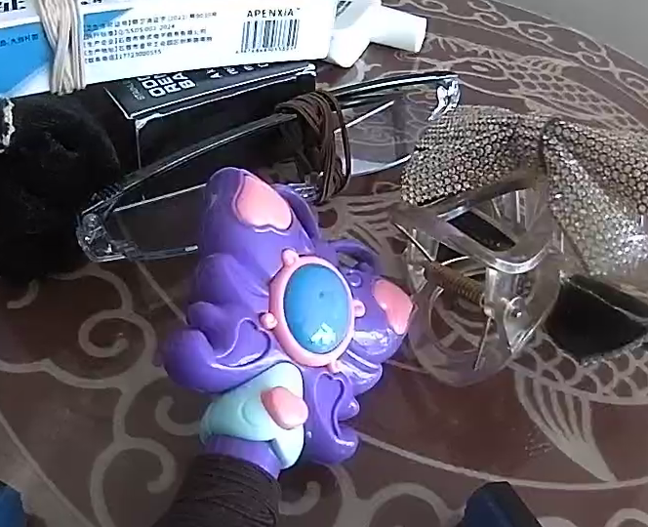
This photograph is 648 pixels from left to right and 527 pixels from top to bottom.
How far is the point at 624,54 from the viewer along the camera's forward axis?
0.29m

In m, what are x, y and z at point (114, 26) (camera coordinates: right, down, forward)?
(-0.048, -0.058, 0.130)

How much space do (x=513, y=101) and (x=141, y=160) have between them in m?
0.15

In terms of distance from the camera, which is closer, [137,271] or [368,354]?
[368,354]

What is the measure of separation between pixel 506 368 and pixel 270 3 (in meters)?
0.11

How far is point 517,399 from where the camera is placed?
5.21 inches

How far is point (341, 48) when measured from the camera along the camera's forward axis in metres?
0.22

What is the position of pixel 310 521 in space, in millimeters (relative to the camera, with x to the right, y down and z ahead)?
(-2, 49, 108)

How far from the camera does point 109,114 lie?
0.14 meters

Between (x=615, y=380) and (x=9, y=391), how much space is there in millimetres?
147

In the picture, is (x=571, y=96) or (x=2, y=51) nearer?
(x=2, y=51)

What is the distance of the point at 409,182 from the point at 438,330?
0.118 ft

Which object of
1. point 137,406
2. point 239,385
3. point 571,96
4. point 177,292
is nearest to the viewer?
point 239,385

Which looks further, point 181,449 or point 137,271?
point 137,271

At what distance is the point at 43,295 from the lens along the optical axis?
0.14 m

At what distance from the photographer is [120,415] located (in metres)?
0.12

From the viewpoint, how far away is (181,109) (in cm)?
14.4

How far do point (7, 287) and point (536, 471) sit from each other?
0.444ft

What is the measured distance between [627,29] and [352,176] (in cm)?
26.2

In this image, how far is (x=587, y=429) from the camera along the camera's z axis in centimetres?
12.9

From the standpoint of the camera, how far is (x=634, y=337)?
0.11 m

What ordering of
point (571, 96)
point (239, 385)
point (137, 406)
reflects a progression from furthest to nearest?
point (571, 96), point (137, 406), point (239, 385)

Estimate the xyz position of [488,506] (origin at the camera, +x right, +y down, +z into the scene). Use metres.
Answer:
(0.031, 0.043, 0.100)
